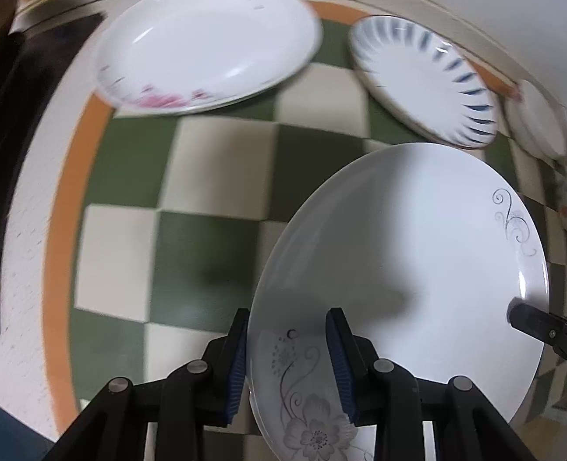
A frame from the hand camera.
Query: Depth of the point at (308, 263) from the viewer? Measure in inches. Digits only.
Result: 5.1
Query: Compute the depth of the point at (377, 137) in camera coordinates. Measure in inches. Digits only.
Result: 9.2
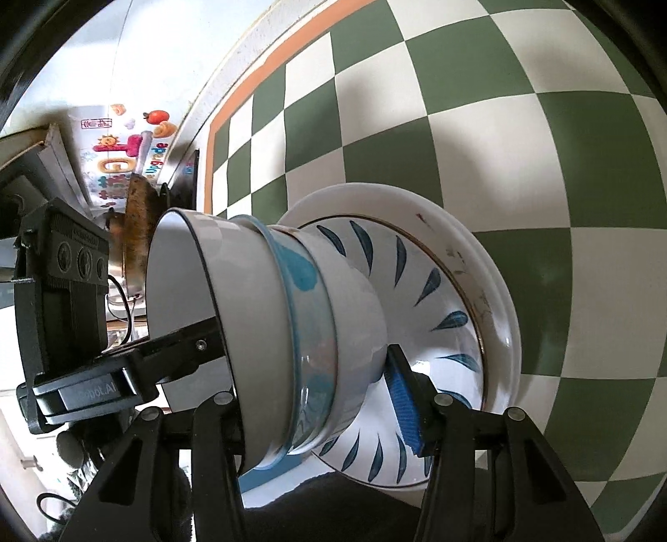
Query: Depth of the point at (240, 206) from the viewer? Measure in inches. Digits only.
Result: 12.5
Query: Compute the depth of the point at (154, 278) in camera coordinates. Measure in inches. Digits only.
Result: 5.2
